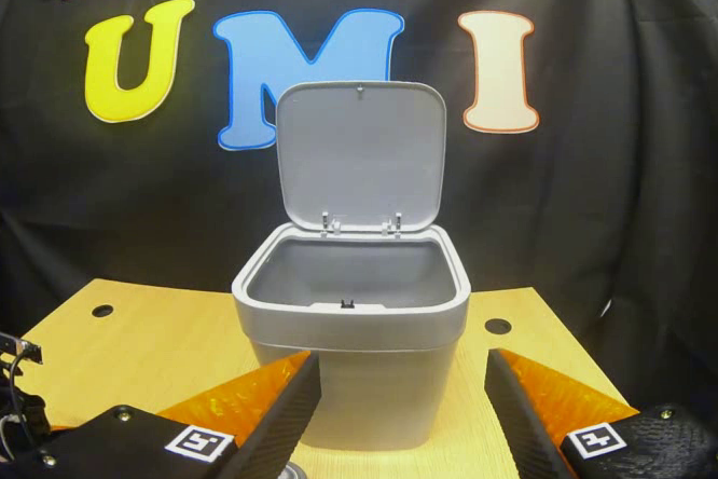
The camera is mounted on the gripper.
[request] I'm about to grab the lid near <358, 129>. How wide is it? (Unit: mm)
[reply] 197 millimetres
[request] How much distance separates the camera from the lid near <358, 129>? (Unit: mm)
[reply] 381 millimetres
